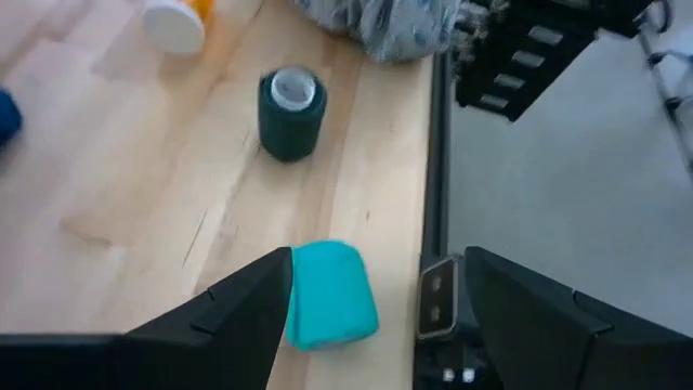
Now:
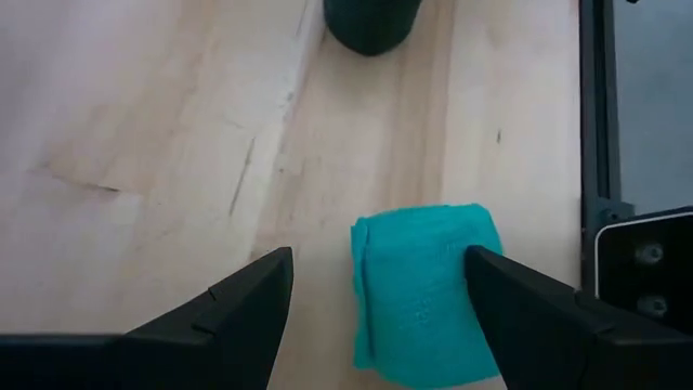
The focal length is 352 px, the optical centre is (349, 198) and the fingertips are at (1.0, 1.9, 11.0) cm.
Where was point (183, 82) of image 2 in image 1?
[162, 177]
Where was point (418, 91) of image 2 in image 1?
[317, 186]
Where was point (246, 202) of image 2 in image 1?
[196, 253]
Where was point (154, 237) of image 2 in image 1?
[132, 275]
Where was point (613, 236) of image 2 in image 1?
[426, 274]
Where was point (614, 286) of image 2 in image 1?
[425, 305]
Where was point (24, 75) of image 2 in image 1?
[58, 169]
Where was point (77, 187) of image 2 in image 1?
[84, 242]
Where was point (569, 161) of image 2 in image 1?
[414, 231]
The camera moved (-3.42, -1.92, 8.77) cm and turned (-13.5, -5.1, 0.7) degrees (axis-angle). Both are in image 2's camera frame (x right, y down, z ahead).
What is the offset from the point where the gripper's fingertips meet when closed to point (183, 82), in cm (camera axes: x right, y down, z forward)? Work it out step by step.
Match in image 1: (162, 177)
Lens distortion: small
With the camera's turn undone = (162, 177) rotated by (13.5, 5.1, -0.7) degrees = (193, 96)
Parallax in y = 96 - 82 = 14 px
Pixels from centre = 96 - 198 = -102 px
Depth = (focal length * move down - pixels from centre * move ahead) / parallax = (352 * (-1.92) - (-102) * 8.77) / 14 = (-675.84 - (-894.54)) / 14 = 218.7 / 14 = 15.6 cm
Right of the camera = (x - centre x) * depth / focal length = (183 - 349) * 15.6 / 352 = -7.4 cm
Down from the camera = (y - centre y) * depth / focal length = (82 - 198) * 15.6 / 352 = -5.1 cm
From the fingertips = (right, down, depth) - fingertips = (-7.4, -5.1, 15.6) - (1.0, 1.9, 11.0) = (-8.4, -7.0, 4.6) cm
Between the fingers? no
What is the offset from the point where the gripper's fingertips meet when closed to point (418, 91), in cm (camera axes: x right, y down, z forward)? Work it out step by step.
Match in image 1: (317, 186)
Lens distortion: small
With the camera's turn undone = (317, 186) rotated by (13.5, 5.1, -0.7) degrees = (347, 101)
Parallax in x = 347 - 418 = -71 px
Pixels from centre = 347 - 349 = -2 px
Depth = (focal length * move right - pixels from centre * move ahead) / parallax = (352 * (-3.42) - (-2) * 8.77) / (-71) = (-1203.84 - (-17.54)) / (-71) = -1186.3 / (-71) = 16.7 cm
Right of the camera = (x - centre x) * depth / focal length = (418 - 349) * 16.7 / 352 = 3.3 cm
Down from the camera = (y - centre y) * depth / focal length = (91 - 198) * 16.7 / 352 = -5.1 cm
From the fingertips = (right, down, depth) - fingertips = (3.3, -5.1, 16.7) - (1.0, 1.9, 11.0) = (2.3, -7.0, 5.7) cm
Between the fingers? no
